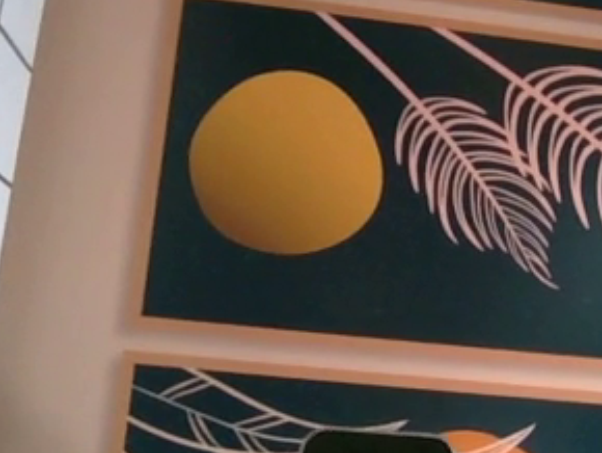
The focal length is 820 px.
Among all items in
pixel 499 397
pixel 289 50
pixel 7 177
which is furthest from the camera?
pixel 289 50

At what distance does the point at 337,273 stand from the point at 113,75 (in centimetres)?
27.5

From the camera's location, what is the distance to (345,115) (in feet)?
2.573

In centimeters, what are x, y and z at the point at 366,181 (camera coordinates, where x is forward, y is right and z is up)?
(77.2, 6.2, 4.2)

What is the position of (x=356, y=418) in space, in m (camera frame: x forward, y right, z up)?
(0.728, 0.050, -0.172)

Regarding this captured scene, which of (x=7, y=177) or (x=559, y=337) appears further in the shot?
(x=559, y=337)

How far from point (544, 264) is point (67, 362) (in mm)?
442

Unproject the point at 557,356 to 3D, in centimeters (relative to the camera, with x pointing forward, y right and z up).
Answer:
(74.9, 24.0, -12.1)

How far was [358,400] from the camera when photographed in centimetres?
73.2

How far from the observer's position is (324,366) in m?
0.736

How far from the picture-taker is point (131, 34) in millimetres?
785

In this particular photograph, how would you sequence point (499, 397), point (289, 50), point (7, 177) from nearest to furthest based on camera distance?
1. point (7, 177)
2. point (499, 397)
3. point (289, 50)

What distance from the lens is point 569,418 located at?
2.423 ft

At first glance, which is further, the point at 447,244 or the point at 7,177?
the point at 447,244

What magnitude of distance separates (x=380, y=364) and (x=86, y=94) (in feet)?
1.194

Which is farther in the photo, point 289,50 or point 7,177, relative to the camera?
point 289,50

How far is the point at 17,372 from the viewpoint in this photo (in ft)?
2.325

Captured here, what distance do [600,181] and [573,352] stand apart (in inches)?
6.67

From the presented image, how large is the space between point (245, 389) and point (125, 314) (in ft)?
0.408

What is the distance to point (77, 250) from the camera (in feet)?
2.422

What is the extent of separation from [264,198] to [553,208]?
0.276 metres

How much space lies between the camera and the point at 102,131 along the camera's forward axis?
762 millimetres

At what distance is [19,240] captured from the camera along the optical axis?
2.350 ft
